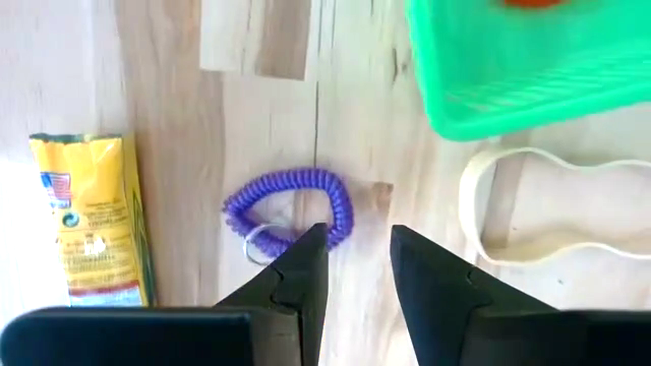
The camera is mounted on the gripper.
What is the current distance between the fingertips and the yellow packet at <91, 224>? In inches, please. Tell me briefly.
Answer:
Looks like 4.1 in.
